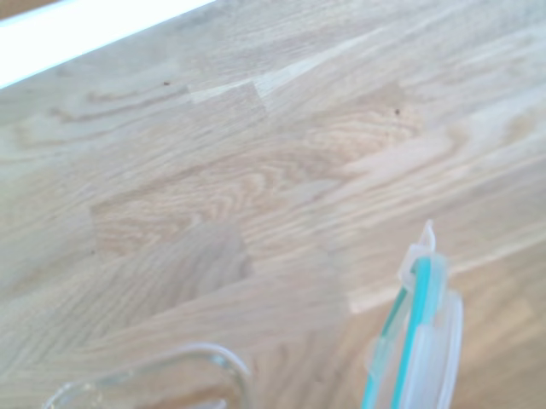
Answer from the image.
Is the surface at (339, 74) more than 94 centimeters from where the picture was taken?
nope
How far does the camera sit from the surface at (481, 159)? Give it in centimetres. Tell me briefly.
The camera is 36.2 centimeters from the surface at (481, 159).
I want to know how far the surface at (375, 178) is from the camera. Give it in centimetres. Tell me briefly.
It's 36.9 centimeters away.
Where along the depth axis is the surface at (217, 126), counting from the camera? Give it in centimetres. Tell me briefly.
Estimated at 40.7 centimeters.
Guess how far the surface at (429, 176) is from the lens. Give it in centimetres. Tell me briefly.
36.3 centimeters.
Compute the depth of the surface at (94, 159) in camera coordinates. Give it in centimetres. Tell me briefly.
Depth: 41.2 centimeters.
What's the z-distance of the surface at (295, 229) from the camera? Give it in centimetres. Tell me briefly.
Maybe 36.3 centimeters.
